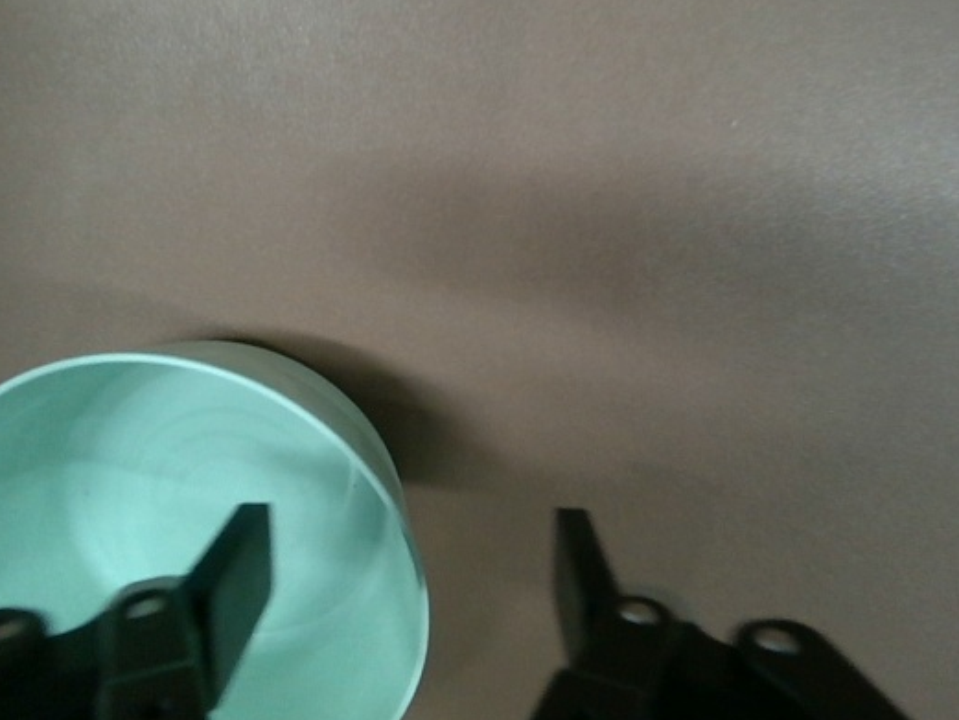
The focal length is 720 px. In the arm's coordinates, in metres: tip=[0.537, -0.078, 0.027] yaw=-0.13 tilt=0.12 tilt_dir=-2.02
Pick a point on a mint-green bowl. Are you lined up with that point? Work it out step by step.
Mint-green bowl: pixel (85, 481)
Where the gripper would land: (411, 565)
Offset right in the picture ≈ -0.095 m
Offset up in the picture ≈ 0.006 m
Picture right, in the arm's axes = (cos(yaw), sin(yaw)) = (cos(-0.13), sin(-0.13)) = (0.992, -0.130)
Picture up, in the arm's axes = (-sin(yaw), cos(yaw)) = (0.130, 0.992)
Move = offset right × picture right + offset up × picture up = -0.095 × (0.992, -0.130) + 0.006 × (0.130, 0.992) = (-0.093, 0.018) m
New position = tip + move = (0.537, -0.078) + (-0.093, 0.018) = (0.444, -0.060) m
Distance to move = √((-0.093)² + 0.018²) = 0.095 m
Lined up (within 0.02 m)? 0.095 ≥ 0.02, so no
